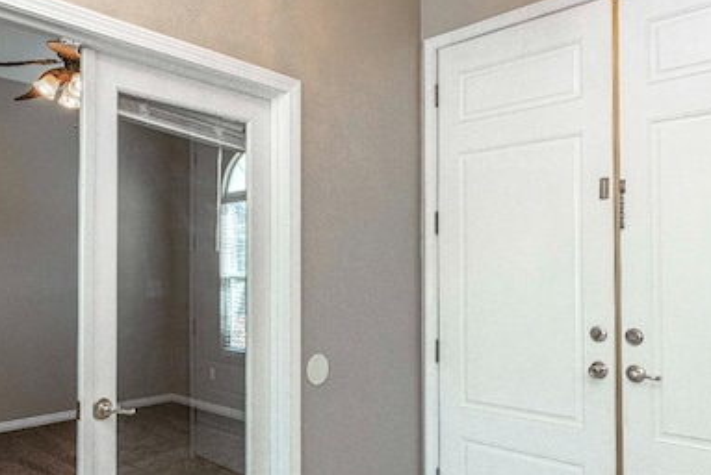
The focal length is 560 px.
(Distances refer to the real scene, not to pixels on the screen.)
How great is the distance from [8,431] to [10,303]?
1.16 metres

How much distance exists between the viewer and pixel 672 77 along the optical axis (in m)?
2.39

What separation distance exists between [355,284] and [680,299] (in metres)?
1.27

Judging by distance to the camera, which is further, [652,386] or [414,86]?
[414,86]

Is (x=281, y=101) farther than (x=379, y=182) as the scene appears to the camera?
No

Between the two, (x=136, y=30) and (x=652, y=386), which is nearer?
(x=136, y=30)

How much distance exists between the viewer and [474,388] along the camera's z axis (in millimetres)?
2767

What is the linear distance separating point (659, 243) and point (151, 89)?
2005 mm

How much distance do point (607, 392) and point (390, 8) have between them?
79.8 inches

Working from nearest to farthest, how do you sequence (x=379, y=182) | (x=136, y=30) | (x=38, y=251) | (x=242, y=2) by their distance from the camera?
(x=136, y=30) → (x=242, y=2) → (x=379, y=182) → (x=38, y=251)

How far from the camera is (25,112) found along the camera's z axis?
5041mm

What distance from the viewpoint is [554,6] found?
2684 millimetres

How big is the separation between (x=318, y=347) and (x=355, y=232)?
56 cm

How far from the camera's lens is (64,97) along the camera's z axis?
3084 millimetres

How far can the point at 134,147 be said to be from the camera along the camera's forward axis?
1931 millimetres

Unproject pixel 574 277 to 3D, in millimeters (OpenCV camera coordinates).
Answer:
(921, 184, 2534)

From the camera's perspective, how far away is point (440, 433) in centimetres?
286

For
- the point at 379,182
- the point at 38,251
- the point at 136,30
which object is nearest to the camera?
the point at 136,30

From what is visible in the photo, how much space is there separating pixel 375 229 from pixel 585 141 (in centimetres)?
95

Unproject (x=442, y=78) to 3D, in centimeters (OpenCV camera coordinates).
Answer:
(42, -78, 302)

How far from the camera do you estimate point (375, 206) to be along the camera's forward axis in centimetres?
275

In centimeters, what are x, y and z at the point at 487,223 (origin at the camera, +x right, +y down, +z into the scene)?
(61, -5, 280)

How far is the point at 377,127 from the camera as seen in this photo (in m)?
2.80
